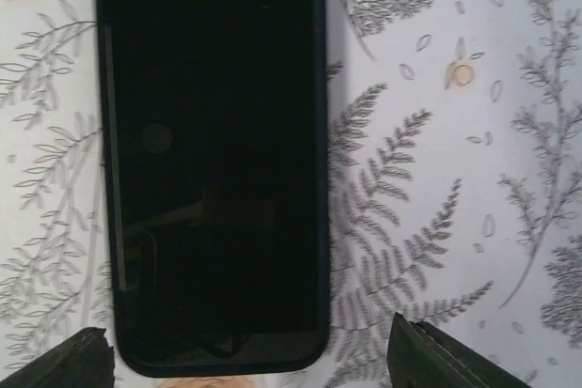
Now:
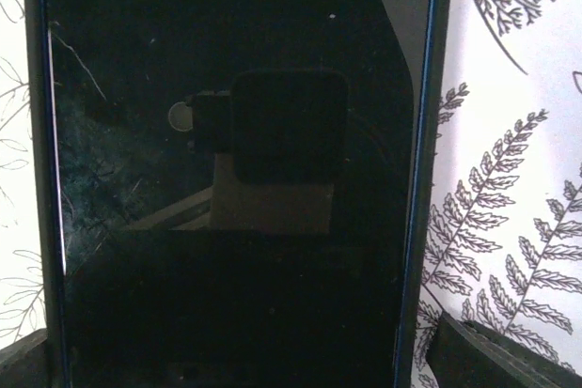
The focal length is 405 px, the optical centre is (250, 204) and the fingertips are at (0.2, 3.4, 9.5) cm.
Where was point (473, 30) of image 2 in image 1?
[346, 31]
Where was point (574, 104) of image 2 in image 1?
[401, 82]
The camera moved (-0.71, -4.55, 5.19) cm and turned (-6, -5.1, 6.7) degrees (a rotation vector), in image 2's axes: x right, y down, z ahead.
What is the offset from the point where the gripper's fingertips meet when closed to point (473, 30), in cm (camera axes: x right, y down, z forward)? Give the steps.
In image 1: (346, 31)
Lens distortion: small
With the camera's turn undone = (346, 31) rotated by (6, 5.1, -6.7) degrees = (366, -40)
Parallax in x = 366 - 473 = -107 px
Pixels from centre = 366 - 250 = 116 px
Depth = (focal length × move right - pixels from centre × move ahead) / parallax = (405 × (-0.71) - 116 × 5.19) / (-107) = (-287.55 - 602.04) / (-107) = -889.59 / (-107) = 8.3 cm
Right of the camera = (x - centre x) × depth / focal length = (473 - 250) × 8.3 / 405 = 4.6 cm
Down from the camera = (y - centre y) × depth / focal length = (30 - 204) × 8.3 / 405 = -3.6 cm
Offset = (right, down, depth) - fingertips = (4.6, -3.6, 8.3) - (0.2, 3.4, 9.5) = (4.4, -7.0, -1.2) cm
Between the fingers? no
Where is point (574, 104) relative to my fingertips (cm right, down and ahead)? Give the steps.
In image 1: (401, 82)
Lens distortion: small
With the camera's turn undone = (401, 82) rotated by (6, 5.1, -6.7) degrees = (432, 8)
Parallax in x = 432 - 574 = -142 px
Pixels from centre = 432 - 250 = 182 px
Depth = (focal length × move right - pixels from centre × move ahead) / parallax = (405 × (-0.71) - 182 × 5.19) / (-142) = (-287.55 - 944.58) / (-142) = -1232.13 / (-142) = 8.7 cm
Right of the camera = (x - centre x) × depth / focal length = (574 - 250) × 8.7 / 405 = 7.0 cm
Down from the camera = (y - centre y) × depth / focal length = (104 - 204) × 8.7 / 405 = -2.1 cm
Offset = (right, down, depth) - fingertips = (7.0, -2.1, 8.7) - (0.2, 3.4, 9.5) = (6.8, -5.5, -0.8) cm
Between the fingers? no
